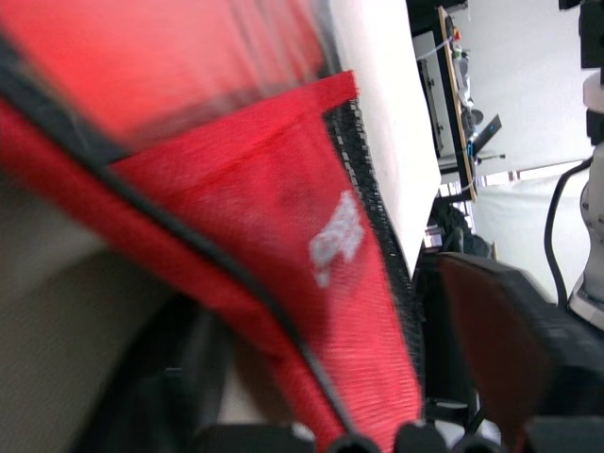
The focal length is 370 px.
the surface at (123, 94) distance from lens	8.2 centimetres.
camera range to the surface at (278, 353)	8.4 centimetres.
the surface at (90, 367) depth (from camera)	6.9 centimetres.
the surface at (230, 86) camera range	9.8 centimetres.
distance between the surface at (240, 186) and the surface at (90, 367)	4.7 centimetres.
